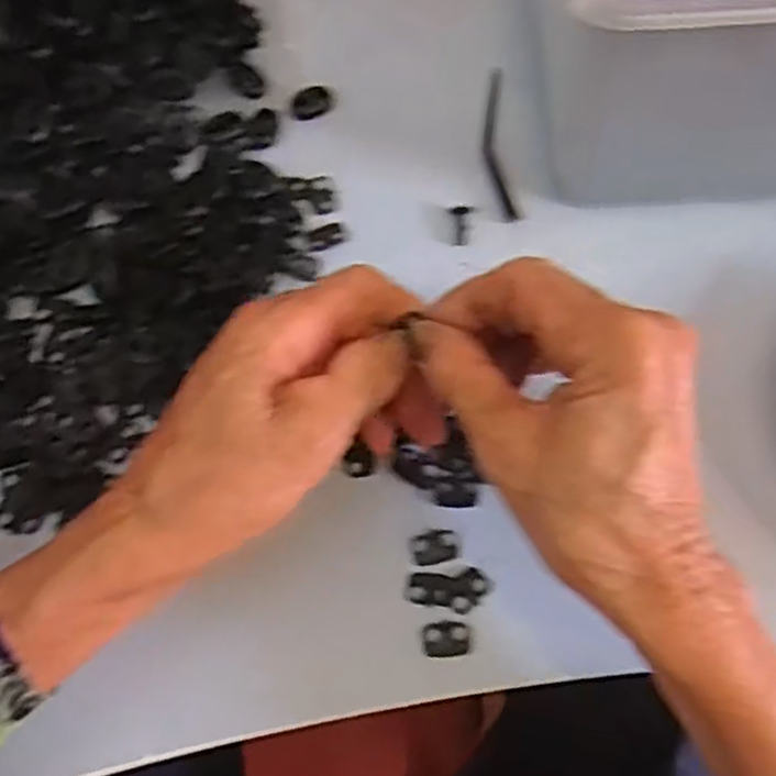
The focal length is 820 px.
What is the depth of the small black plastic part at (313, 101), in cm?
38.9
